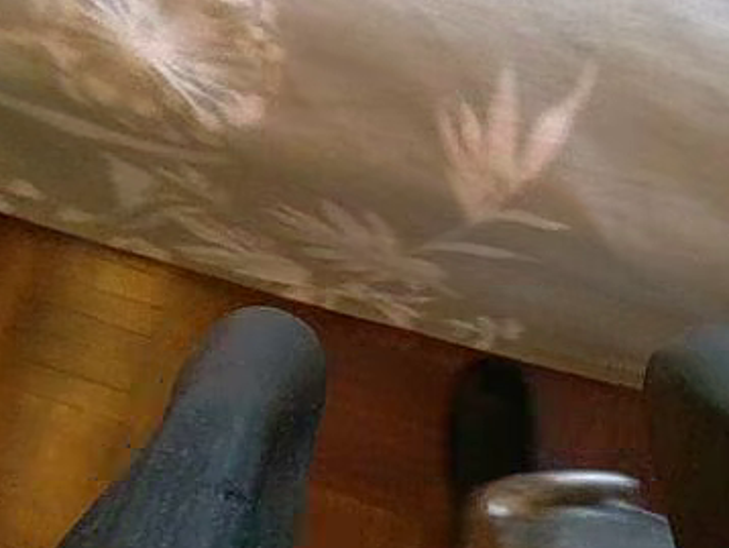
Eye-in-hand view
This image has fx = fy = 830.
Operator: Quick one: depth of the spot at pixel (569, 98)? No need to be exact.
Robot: 25 centimetres or so.
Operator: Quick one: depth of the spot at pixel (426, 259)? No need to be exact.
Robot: 34 centimetres or so.
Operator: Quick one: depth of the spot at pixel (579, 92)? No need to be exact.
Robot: 25 centimetres or so.
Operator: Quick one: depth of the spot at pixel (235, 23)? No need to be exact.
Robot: 26 centimetres or so.
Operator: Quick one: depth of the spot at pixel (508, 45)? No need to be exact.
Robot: 25 centimetres or so.
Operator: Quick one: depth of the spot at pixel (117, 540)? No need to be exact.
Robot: 6 centimetres or so.
